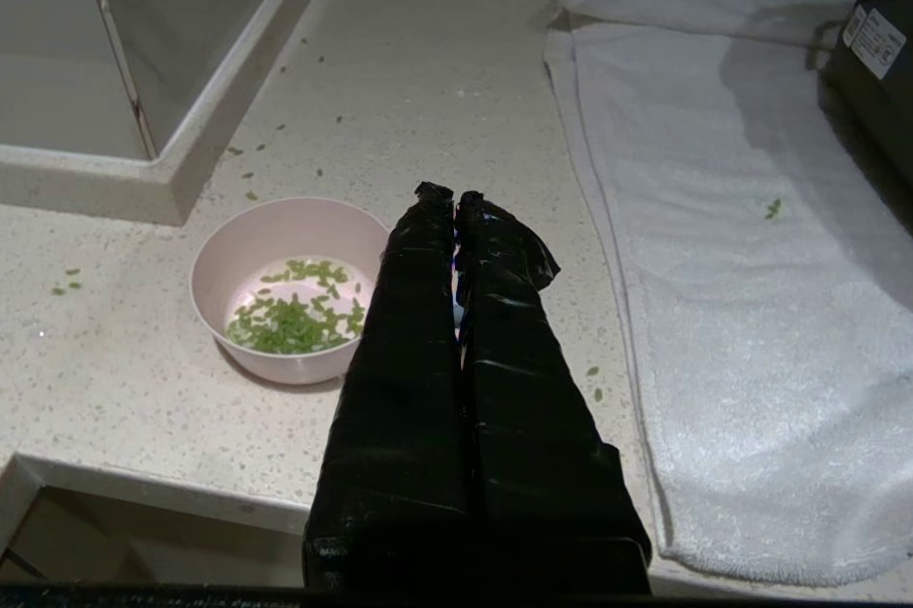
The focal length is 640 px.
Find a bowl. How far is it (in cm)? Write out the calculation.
Pixel: (298, 227)
Endpoints: (195, 260), (350, 304)
Span in the image = sqrt((350 - 195)^2 + (304 - 260)^2) = 161 px
Actual span: about 9.6 cm
Depth = focal length * actual span / span in the image = 640 * 9.6 / 161 = 38.2 cm
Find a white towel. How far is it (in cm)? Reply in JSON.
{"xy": [829, 434], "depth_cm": 33.3}
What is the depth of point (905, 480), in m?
0.31
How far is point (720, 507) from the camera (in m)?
0.30
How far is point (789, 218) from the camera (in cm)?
44.8
